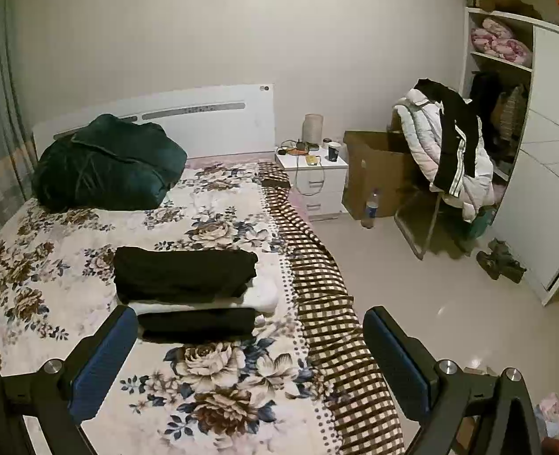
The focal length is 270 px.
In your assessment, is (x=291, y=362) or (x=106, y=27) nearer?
(x=291, y=362)

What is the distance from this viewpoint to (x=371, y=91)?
175.4 cm

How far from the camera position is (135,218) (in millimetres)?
1071

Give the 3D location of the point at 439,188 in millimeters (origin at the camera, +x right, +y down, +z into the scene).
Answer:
(896, -209, 1309)

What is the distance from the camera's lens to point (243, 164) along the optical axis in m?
1.55

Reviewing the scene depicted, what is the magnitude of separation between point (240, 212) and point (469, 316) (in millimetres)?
1400

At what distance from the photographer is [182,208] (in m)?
1.15

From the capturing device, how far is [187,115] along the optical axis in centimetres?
152.0

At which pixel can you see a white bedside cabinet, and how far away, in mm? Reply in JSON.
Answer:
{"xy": [315, 181], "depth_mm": 1660}

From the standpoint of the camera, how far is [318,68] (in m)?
1.58

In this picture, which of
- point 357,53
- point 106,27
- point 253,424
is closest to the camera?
point 253,424

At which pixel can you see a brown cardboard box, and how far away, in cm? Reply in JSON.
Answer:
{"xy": [373, 168], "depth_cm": 167.0}

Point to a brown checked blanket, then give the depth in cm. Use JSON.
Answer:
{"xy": [340, 328], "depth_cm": 70.1}

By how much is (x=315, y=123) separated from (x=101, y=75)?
57.53 inches

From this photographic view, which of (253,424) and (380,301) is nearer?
(253,424)

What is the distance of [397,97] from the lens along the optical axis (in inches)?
71.86

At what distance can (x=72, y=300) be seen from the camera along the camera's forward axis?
67.1cm

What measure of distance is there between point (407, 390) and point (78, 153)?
1466mm

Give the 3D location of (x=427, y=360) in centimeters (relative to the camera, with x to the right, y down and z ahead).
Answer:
(5.6, 4.8, 8.0)

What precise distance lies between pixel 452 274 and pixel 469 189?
0.56 m
